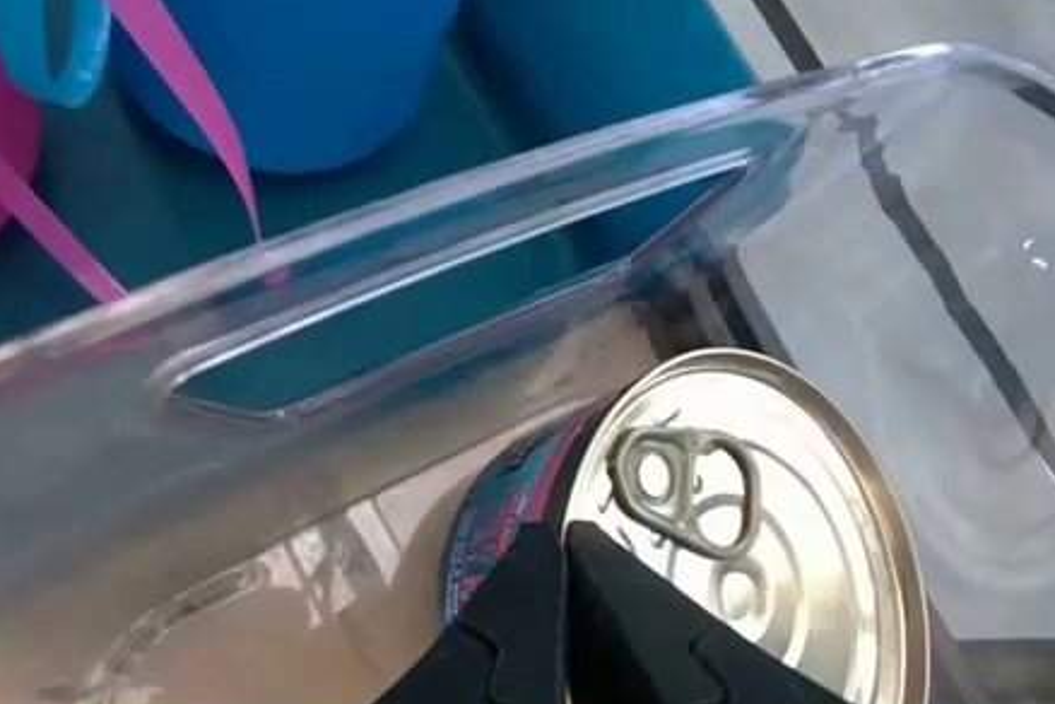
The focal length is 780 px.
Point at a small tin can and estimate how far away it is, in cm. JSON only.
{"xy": [718, 466], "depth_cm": 13.2}
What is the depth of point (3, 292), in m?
0.156
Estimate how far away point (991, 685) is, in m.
0.200
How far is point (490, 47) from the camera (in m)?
0.193
